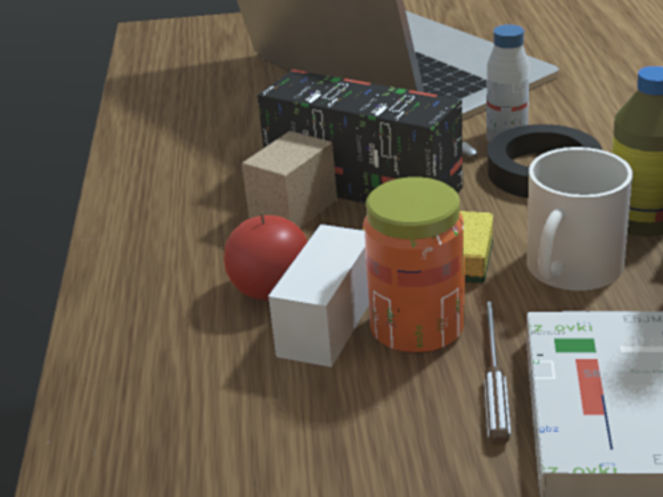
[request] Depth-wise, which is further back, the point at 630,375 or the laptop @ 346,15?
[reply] laptop @ 346,15
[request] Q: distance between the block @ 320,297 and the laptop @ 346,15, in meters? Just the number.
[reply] 0.419
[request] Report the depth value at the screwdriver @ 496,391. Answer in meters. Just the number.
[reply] 0.780
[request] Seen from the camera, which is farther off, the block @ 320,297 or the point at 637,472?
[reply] block @ 320,297
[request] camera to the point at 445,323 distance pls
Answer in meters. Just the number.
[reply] 0.832
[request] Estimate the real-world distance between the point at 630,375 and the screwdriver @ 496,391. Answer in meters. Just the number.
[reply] 0.095
